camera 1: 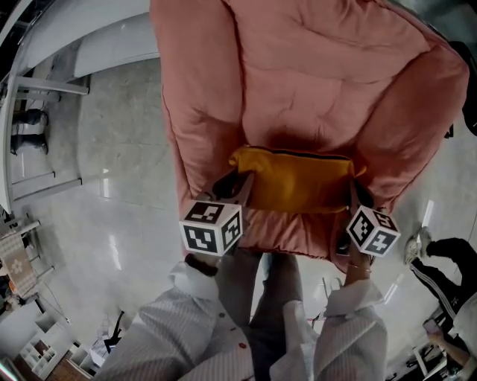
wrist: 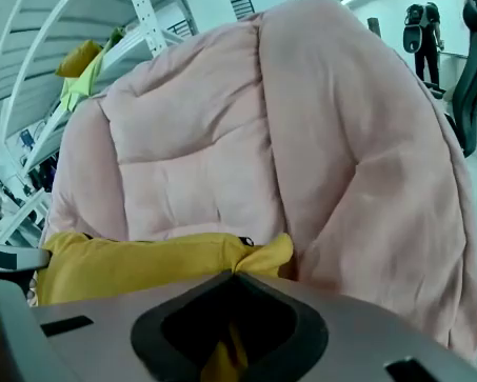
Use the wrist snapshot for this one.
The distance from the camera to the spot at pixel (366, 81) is 9 centimeters.
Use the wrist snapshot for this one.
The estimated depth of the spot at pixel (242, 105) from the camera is 24 centimeters.
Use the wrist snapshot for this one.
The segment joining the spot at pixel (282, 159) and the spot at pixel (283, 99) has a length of 8 centimeters.
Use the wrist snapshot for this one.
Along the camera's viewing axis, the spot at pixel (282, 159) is 21 centimeters out.
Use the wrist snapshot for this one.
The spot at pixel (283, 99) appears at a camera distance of 19 centimeters.
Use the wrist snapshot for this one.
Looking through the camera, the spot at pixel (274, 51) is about 19 centimeters away.
